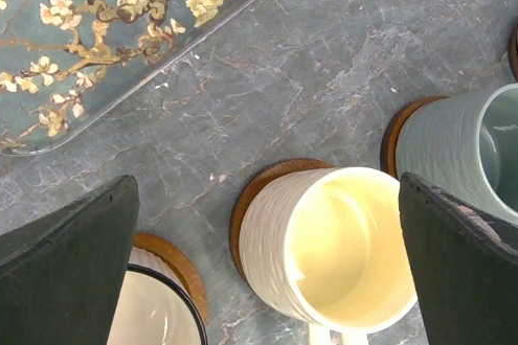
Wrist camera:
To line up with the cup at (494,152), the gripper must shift right.
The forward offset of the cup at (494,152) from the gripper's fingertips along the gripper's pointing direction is 131 millimeters.
